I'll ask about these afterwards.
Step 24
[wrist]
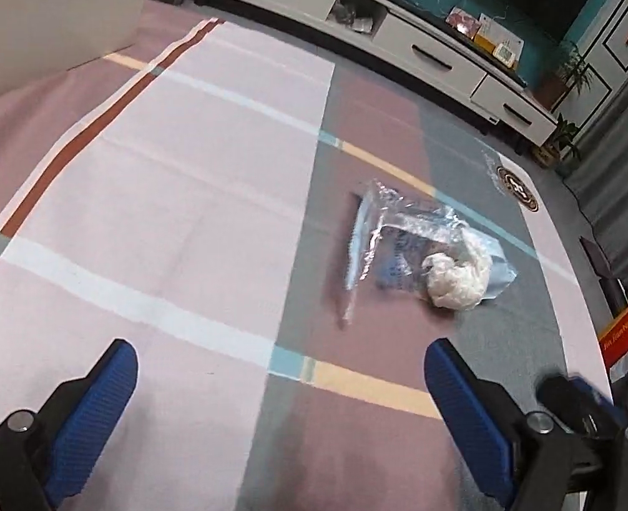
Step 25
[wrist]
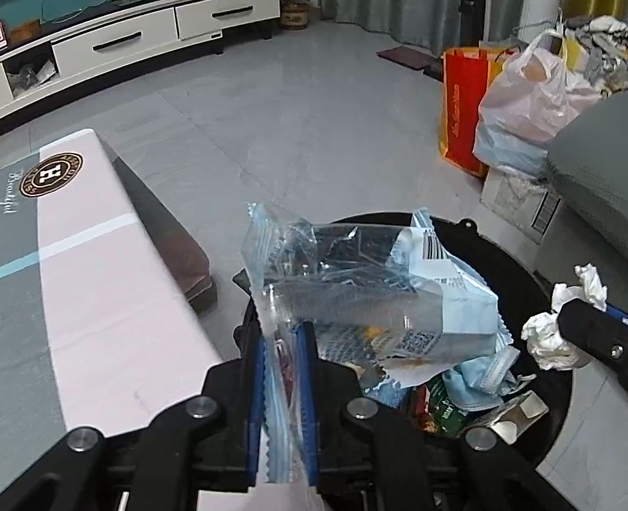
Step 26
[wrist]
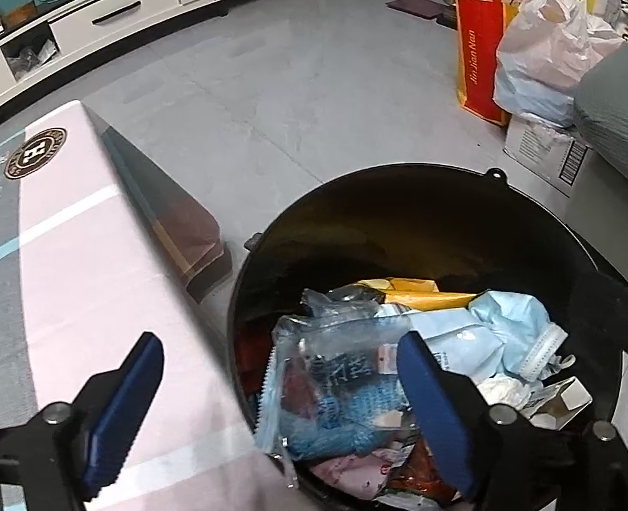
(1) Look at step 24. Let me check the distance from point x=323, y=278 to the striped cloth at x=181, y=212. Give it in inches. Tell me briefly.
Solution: About 3.6 inches.
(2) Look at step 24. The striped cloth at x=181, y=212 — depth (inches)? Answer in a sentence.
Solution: I'd say 8.1 inches.
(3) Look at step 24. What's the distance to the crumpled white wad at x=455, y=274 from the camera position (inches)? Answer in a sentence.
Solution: Its depth is about 9.0 inches.
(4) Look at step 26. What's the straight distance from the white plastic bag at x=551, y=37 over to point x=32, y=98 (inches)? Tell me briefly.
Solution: approx 74.8 inches
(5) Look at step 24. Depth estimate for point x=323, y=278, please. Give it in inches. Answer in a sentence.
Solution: I'd estimate 8.9 inches.
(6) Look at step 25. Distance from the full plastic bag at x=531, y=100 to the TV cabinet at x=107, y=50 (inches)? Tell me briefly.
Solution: Around 65.2 inches.
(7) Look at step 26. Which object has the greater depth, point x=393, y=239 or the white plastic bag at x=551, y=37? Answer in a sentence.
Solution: The white plastic bag at x=551, y=37 is further.
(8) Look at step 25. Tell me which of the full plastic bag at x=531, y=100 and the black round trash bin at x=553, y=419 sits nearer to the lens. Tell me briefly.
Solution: Closer: the black round trash bin
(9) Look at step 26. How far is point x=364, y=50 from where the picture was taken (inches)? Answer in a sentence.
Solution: It's roughly 50.0 inches from the lens.
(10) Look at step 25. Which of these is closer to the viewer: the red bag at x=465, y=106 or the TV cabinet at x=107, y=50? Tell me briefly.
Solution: Going with the red bag.
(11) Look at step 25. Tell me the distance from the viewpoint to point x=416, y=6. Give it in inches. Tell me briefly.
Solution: Roughly 69.3 inches from the viewpoint.
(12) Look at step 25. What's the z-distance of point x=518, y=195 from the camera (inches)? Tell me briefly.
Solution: Looks like 34.1 inches.
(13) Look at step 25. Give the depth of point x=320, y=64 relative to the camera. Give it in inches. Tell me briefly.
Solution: Approximately 64.7 inches.
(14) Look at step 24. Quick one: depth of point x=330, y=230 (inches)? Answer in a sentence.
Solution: I'd estimate 9.9 inches.
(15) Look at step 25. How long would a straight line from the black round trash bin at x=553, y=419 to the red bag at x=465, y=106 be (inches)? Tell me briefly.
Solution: 37.5 inches
